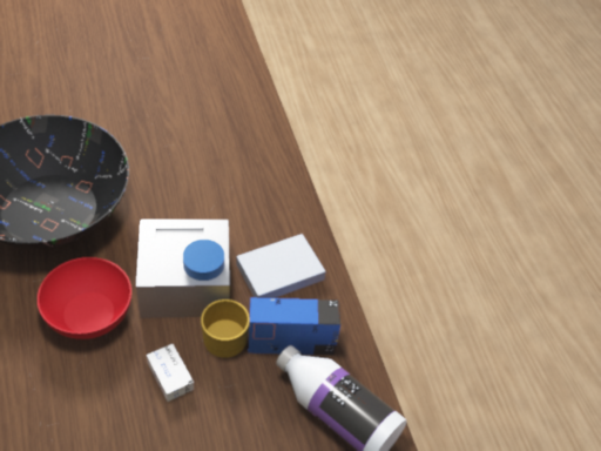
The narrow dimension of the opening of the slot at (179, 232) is 0.7 in.
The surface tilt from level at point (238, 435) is 0°.
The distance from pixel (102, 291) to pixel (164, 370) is 6.1 in.
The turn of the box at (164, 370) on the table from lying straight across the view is 60°.
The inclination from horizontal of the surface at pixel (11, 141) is 58°.
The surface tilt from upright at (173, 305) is 0°.
